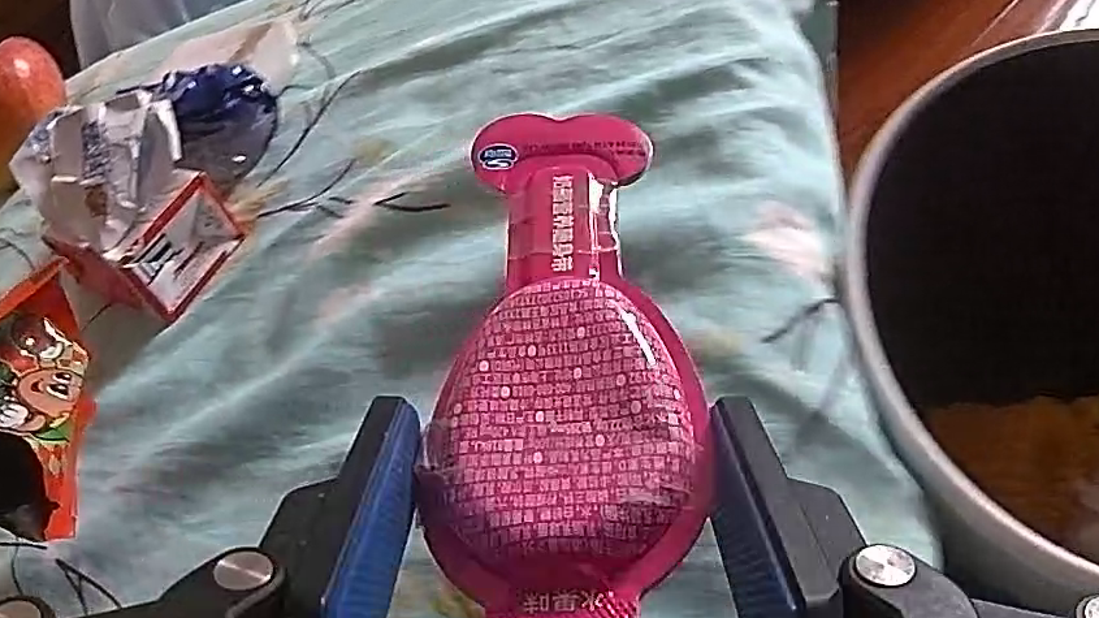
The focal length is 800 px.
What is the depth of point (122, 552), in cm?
18.6
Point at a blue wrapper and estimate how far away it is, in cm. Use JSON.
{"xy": [226, 100], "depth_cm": 29.2}
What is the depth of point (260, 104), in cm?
30.7
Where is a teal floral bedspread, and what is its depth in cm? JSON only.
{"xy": [604, 48], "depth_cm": 27.7}
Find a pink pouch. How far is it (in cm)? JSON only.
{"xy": [565, 400], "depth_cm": 11.2}
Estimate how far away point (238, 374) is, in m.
0.225
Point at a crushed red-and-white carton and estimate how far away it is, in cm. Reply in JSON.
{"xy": [135, 217], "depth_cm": 25.4}
